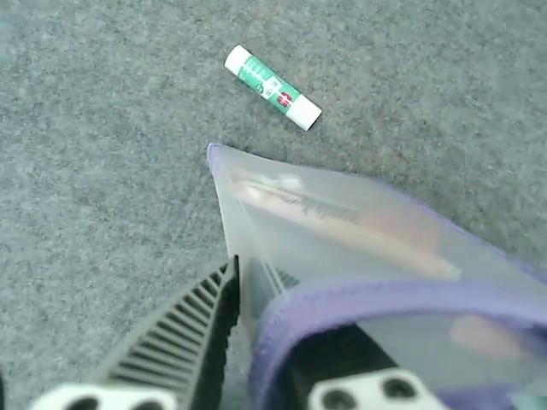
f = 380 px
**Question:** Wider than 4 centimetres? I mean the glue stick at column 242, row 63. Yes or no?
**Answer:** No.

